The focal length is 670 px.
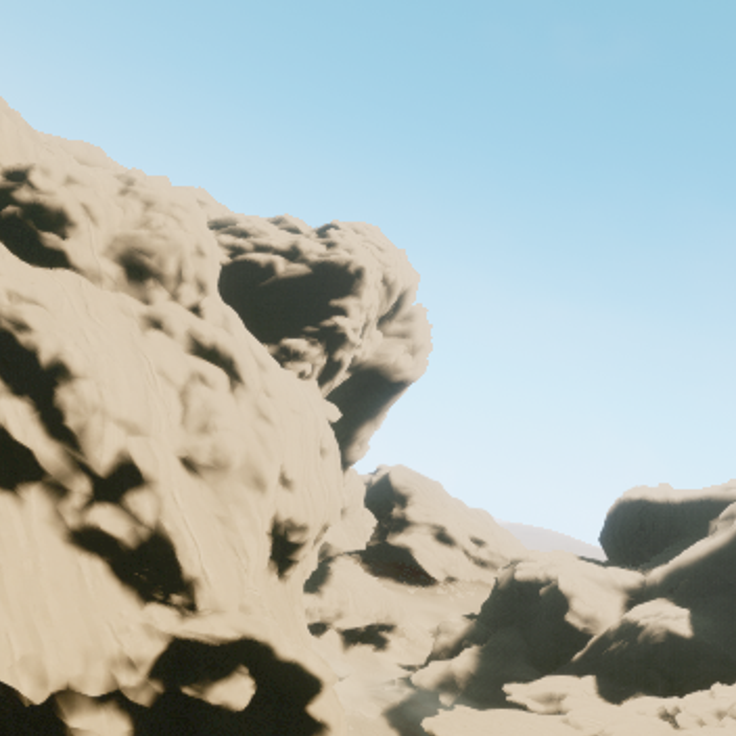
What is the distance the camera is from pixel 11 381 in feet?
112

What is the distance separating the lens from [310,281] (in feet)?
199

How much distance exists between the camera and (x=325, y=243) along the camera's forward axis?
65.0 metres

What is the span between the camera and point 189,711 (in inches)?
1105

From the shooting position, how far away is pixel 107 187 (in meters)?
48.6

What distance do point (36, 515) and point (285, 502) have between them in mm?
12929

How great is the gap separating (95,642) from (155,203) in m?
30.6

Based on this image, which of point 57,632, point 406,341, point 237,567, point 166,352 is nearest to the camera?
point 57,632

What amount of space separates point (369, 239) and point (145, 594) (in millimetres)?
47058

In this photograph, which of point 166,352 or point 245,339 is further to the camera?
point 245,339

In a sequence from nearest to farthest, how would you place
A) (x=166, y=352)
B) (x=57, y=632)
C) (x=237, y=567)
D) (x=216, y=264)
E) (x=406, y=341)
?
(x=57, y=632), (x=237, y=567), (x=166, y=352), (x=216, y=264), (x=406, y=341)

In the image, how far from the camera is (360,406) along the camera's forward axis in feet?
242

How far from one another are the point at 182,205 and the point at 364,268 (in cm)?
1793

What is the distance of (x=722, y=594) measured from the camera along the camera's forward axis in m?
58.3

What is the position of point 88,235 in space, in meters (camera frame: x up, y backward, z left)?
(7.28, -44.33, 15.77)

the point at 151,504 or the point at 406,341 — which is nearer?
the point at 151,504

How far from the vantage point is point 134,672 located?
27474 millimetres

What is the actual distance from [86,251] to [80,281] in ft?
8.77

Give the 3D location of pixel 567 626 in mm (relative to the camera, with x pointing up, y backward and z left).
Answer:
(-26723, -63796, -20629)

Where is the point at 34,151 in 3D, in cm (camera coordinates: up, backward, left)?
(1329, -5009, 2071)

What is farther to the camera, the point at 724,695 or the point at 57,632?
the point at 724,695

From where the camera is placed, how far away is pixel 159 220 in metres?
47.8

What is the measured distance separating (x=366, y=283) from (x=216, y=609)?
38.9 metres
